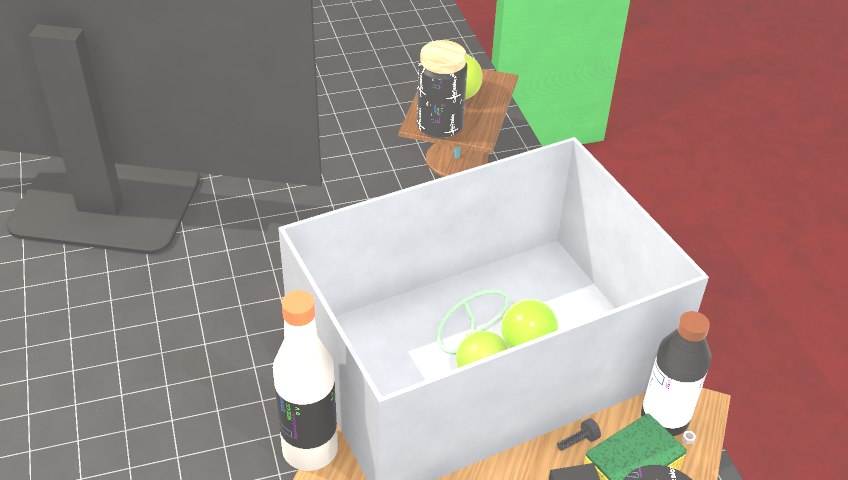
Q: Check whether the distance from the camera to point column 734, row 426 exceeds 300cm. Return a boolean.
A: false
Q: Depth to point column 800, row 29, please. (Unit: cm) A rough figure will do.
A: ~348cm
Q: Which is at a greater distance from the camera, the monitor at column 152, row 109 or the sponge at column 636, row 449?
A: the monitor
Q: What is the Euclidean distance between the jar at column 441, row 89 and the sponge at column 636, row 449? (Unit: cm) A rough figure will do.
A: ~50cm
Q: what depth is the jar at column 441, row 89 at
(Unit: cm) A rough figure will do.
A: ~129cm
